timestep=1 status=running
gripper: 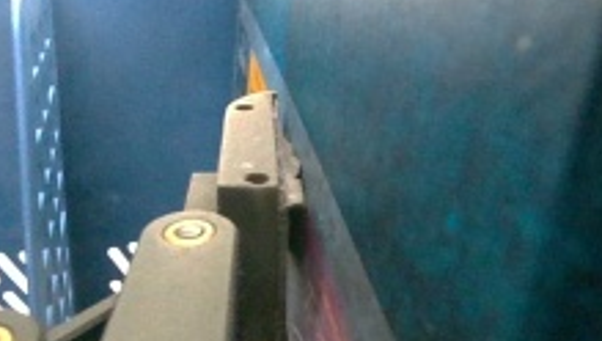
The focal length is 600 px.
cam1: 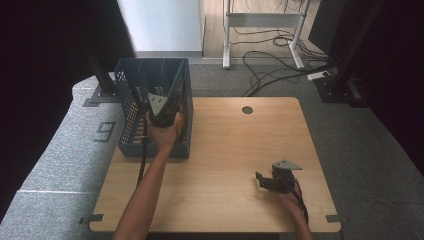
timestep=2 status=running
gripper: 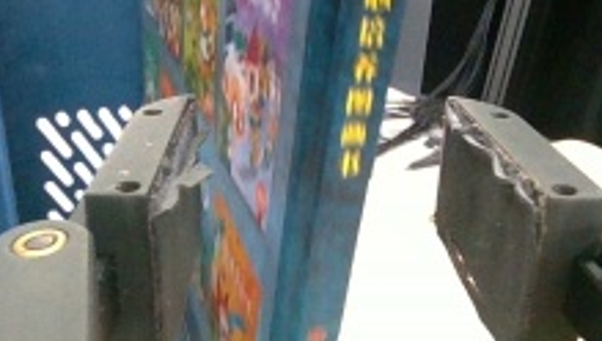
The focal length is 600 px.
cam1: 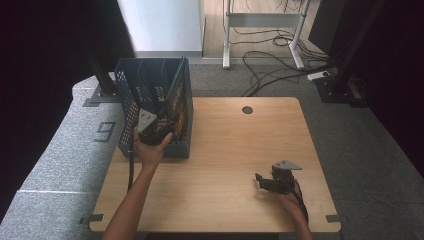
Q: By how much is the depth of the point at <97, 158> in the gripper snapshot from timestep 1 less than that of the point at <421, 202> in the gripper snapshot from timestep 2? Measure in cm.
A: 26.4 cm.
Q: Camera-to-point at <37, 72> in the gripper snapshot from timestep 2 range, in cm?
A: 28.6 cm.
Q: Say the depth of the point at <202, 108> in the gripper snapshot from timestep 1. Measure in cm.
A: 26.9 cm.
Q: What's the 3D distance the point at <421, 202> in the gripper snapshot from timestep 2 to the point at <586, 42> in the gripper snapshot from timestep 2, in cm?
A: 120.2 cm.
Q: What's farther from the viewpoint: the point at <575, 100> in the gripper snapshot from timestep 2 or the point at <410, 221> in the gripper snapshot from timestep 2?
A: The point at <575, 100> in the gripper snapshot from timestep 2.
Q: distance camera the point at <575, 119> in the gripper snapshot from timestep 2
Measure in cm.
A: 157.0 cm.
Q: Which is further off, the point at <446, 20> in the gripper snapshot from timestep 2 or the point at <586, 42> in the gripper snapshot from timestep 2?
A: The point at <446, 20> in the gripper snapshot from timestep 2.
